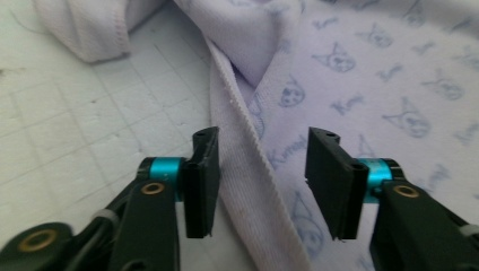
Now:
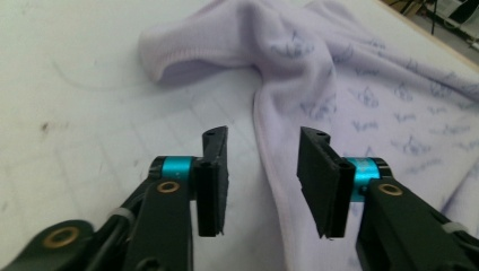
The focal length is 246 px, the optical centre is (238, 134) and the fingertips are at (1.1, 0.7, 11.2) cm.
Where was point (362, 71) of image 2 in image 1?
[362, 4]
